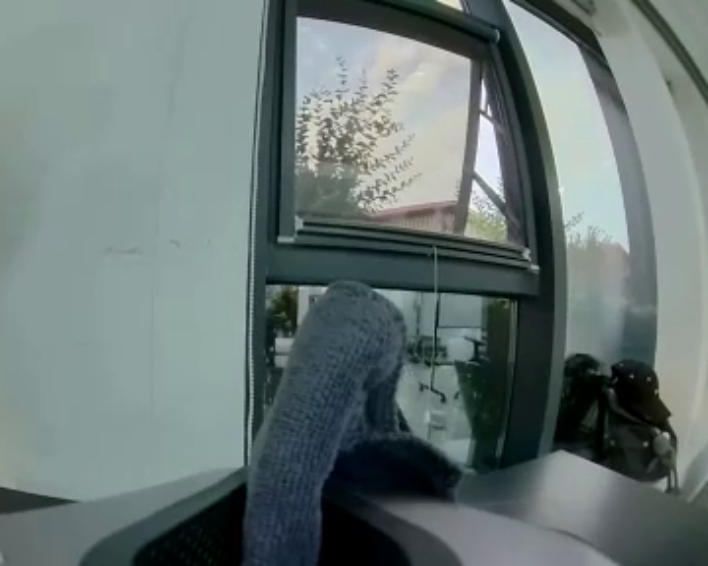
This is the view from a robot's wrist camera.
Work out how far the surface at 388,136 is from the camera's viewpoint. roughly 0.802 meters
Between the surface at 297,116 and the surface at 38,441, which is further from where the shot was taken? the surface at 297,116
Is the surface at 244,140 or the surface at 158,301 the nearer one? the surface at 158,301
